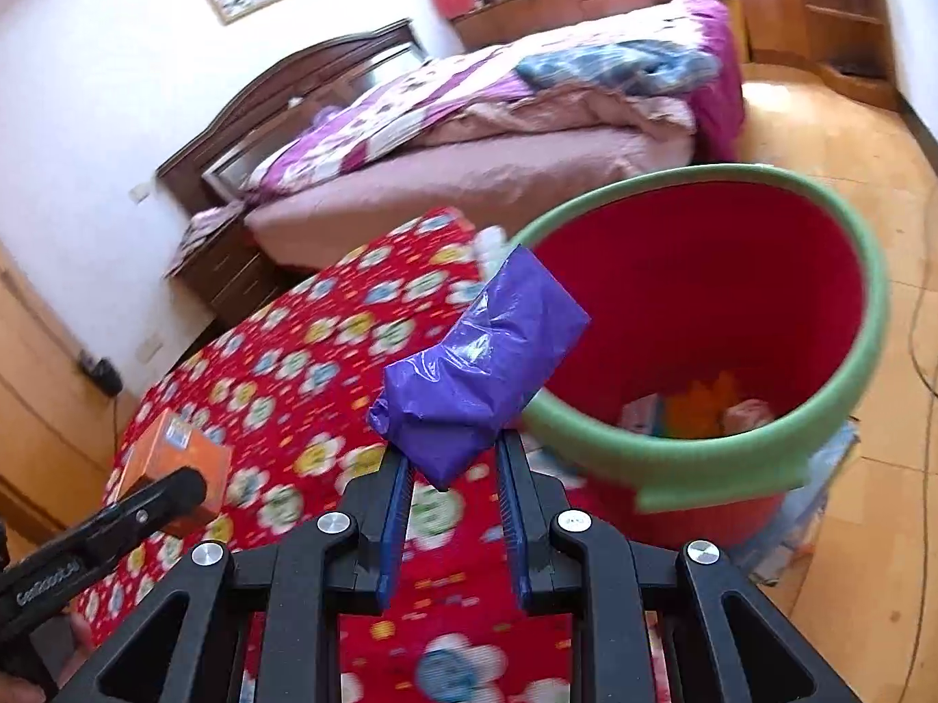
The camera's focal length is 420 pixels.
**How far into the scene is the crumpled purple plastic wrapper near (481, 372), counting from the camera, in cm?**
11 cm.

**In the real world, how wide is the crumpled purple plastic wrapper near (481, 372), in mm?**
30 mm.

